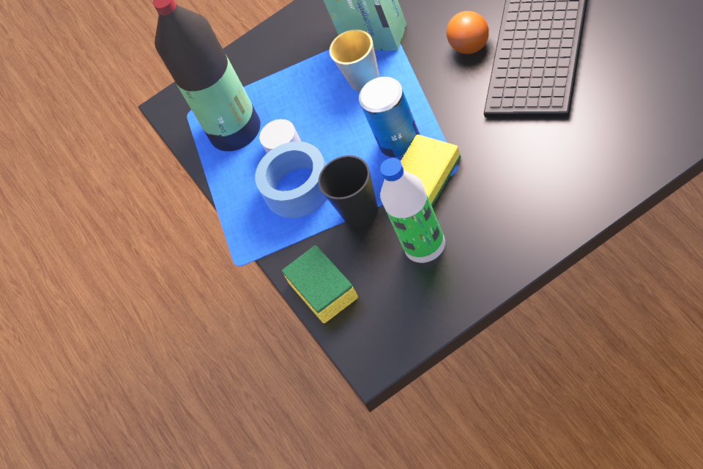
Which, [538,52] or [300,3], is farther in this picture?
[300,3]

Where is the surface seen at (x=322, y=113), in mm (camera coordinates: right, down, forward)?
(-46, -192, 2328)

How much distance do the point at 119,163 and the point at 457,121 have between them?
4.444ft

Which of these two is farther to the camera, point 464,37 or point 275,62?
point 275,62

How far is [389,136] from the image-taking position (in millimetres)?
2188

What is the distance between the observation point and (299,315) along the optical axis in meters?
2.13

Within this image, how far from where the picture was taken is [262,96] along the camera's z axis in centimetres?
238.5

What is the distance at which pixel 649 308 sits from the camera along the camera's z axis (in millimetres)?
2812

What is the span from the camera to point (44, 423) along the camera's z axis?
10.029 ft

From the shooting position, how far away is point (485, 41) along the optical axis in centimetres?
228.2

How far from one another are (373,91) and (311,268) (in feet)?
0.92

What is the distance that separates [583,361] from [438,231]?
80.4cm

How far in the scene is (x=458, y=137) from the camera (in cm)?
222.8

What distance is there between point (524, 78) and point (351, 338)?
1.622ft

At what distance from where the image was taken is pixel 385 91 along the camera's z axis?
215.3 cm

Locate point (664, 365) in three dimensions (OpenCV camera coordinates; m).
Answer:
(0.586, 0.245, 2.737)

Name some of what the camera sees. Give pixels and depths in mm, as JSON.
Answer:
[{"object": "cup", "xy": [355, 57], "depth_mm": 2334}]
